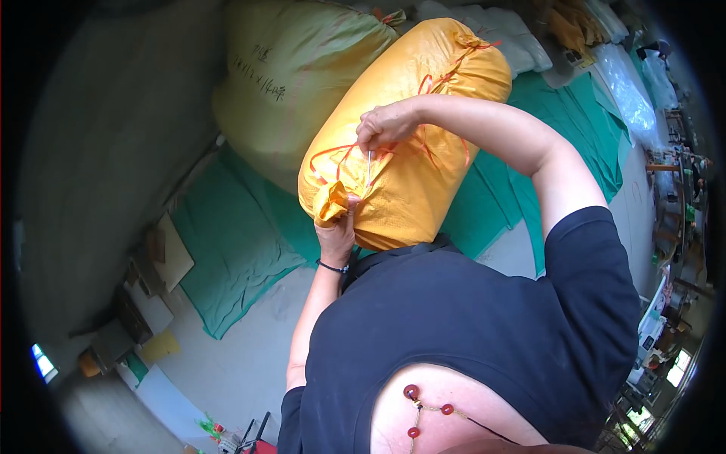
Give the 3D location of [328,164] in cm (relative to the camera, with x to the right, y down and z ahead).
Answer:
(-7.5, -11.8, 39.8)

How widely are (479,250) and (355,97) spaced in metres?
1.240

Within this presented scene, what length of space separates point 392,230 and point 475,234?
1094 millimetres

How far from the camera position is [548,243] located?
18.9cm

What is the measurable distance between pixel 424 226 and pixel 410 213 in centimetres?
4.7

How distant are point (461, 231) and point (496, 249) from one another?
0.924 ft

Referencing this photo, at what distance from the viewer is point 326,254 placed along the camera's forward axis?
14.33 inches

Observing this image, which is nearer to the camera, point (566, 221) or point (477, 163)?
point (566, 221)

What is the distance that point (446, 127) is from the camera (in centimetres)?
28.7

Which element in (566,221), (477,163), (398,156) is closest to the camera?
(566,221)

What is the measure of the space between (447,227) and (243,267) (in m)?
1.308

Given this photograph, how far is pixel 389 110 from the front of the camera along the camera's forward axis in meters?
0.317

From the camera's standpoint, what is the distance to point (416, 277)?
0.236 meters

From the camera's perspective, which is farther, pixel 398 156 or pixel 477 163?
pixel 477 163

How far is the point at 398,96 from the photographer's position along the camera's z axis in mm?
408

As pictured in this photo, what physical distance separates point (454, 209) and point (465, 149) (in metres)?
0.935

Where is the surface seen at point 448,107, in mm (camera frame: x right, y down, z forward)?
(105, -167, 270)

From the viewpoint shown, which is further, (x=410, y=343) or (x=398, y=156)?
(x=398, y=156)

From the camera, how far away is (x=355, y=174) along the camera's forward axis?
1.296 feet

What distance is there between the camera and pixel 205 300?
4.424 ft

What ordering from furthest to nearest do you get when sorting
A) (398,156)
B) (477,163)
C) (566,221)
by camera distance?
(477,163) > (398,156) > (566,221)

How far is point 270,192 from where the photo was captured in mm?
1252

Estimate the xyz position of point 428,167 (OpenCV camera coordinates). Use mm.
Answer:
(115, -123, 432)
